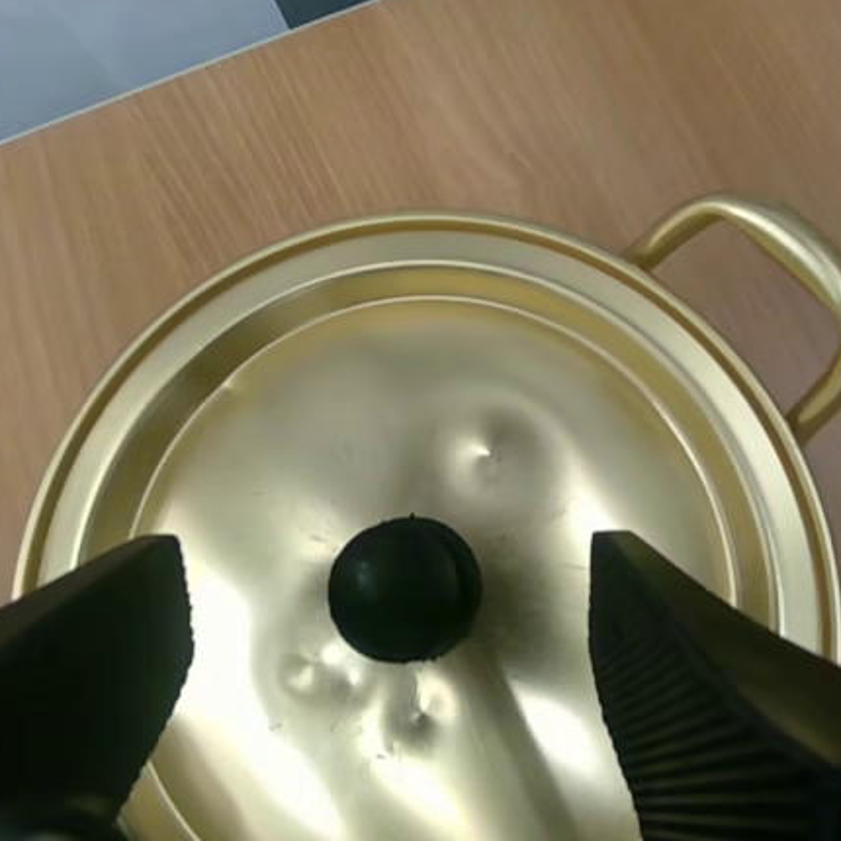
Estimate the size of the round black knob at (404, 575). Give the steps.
Actual size ≈ 2.6 cm
Endpoints: (404, 517), (404, 663)
Apparent size = 663 - 517 = 146 px
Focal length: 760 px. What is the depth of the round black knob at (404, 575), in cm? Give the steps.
Distance from the camera = focal length · actual size / apparent size = 760 · 2.6 / 146 = 13.5 cm
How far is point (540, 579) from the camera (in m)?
0.15
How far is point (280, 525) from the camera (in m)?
0.17
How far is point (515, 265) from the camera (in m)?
0.17
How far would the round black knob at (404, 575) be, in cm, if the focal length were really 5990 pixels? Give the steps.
Distance from the camera = focal length · actual size / apparent size = 5990 · 2.6 / 146 = 106.7 cm
